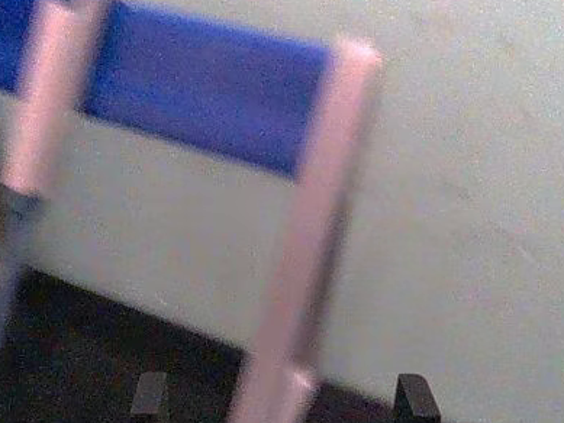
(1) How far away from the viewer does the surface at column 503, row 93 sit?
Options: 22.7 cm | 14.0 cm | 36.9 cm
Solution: 36.9 cm
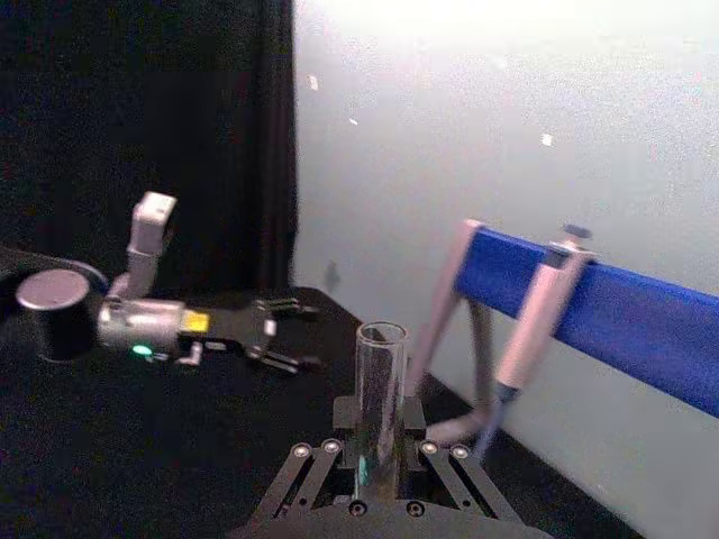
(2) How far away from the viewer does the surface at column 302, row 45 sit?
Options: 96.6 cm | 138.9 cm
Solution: 96.6 cm
